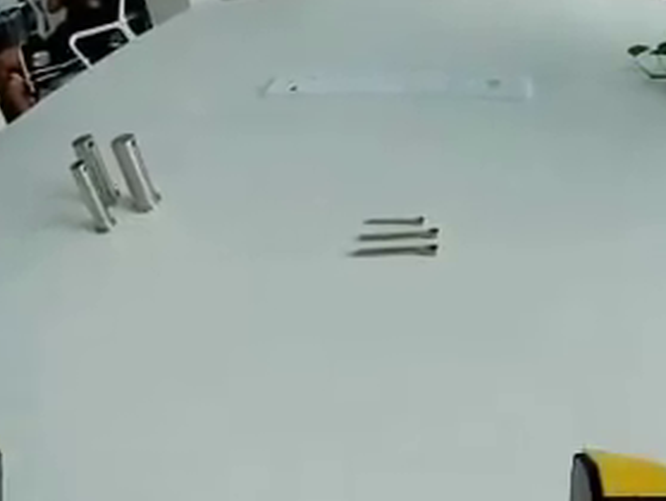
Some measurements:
Answer this for the image: the surface at 600,99 closer to the camera than the cotter pins seen at 390,234? Write 1 for yes and 0 for no.

0

Please tell me the depth of the cylinder pins seen at 132,175 as seen from the camera. [inches]

approximately 14.9 inches

Depth to the surface at 17,406, please. [inches]

approximately 9.9 inches

The surface at 185,32 is less than 60 inches from camera, true? Write 1 for yes and 0 for no.

1

